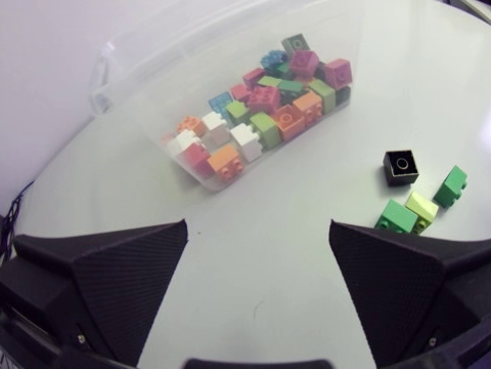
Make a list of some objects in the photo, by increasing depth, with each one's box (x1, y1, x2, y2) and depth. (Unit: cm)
1. lime green toy block: [405, 191, 439, 234], 16.3 cm
2. green toy block: [434, 166, 466, 208], 16.5 cm
3. clear plastic bin: [90, 0, 364, 191], 17.0 cm
4. green toy block: [374, 200, 418, 233], 17.0 cm
5. orange toy block: [177, 116, 206, 137], 17.8 cm
6. red toy block: [242, 68, 265, 90], 17.9 cm
7. red toy block: [231, 84, 251, 104], 18.4 cm
8. lime green toy block: [258, 76, 282, 87], 19.3 cm
9. white toy block: [202, 112, 230, 146], 19.4 cm
10. lime green toy block: [226, 100, 250, 126], 20.0 cm
11. red toy block: [288, 50, 319, 77], 20.0 cm
12. red toy block: [182, 144, 215, 178], 20.6 cm
13. red toy block: [247, 86, 280, 115], 20.8 cm
14. white toy block: [230, 123, 262, 162], 22.5 cm
15. green toy block: [250, 112, 281, 150], 23.8 cm
16. orange toy block: [208, 145, 243, 181], 23.9 cm
17. red toy block: [324, 58, 352, 90], 24.1 cm
18. lime green toy block: [308, 79, 336, 115], 24.7 cm
19. red toy block: [272, 105, 306, 140], 25.5 cm
20. orange toy block: [293, 91, 322, 127], 25.6 cm

